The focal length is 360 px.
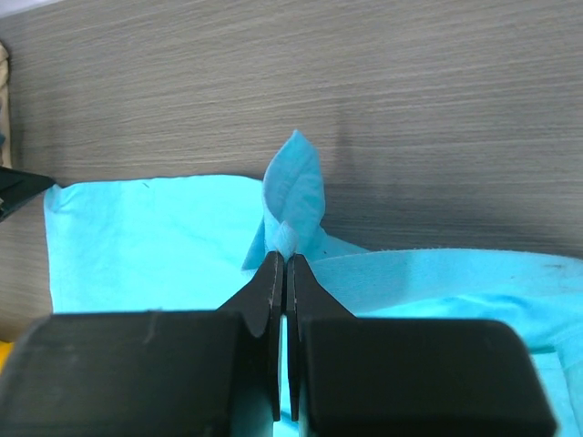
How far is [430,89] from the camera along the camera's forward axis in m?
0.28

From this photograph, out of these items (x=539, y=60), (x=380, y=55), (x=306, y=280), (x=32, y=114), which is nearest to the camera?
(x=306, y=280)

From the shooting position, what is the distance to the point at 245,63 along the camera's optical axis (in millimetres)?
352

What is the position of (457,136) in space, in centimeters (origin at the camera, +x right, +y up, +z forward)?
(12.9, 6.4, 27.7)

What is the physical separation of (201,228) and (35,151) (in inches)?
11.64

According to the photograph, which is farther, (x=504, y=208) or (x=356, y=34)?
(x=356, y=34)

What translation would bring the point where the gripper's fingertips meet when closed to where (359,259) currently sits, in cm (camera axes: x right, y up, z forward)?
(5.0, -1.2, 10.4)

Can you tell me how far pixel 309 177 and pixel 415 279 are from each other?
4.31 inches

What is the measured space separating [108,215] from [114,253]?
0.05 metres

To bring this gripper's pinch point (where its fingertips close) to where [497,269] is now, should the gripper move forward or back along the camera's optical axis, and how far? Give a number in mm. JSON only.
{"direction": "forward", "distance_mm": 98}

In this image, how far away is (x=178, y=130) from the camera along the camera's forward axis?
0.39 meters

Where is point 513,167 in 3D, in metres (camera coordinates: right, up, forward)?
(0.164, 0.037, 0.263)

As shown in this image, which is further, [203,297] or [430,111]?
[203,297]

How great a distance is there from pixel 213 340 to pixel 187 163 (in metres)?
0.37

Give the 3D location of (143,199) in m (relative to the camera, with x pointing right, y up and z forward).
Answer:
(-0.171, 0.021, 0.407)

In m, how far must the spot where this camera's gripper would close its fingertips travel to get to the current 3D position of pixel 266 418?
0.08

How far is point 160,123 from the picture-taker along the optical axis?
1.297 feet

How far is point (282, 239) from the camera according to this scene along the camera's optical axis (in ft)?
0.48

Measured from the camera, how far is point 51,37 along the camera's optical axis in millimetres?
466

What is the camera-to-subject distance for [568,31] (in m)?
0.25

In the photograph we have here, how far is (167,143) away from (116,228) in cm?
12.4

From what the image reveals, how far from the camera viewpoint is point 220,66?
14.29 inches

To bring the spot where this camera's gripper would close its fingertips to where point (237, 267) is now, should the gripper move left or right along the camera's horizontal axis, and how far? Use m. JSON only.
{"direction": "left", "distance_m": 0.053}

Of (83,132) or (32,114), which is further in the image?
(32,114)

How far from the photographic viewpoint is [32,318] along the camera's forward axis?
1.624 ft

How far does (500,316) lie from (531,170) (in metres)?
0.11

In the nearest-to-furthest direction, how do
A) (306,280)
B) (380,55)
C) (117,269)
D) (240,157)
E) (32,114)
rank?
(306,280), (380,55), (240,157), (117,269), (32,114)
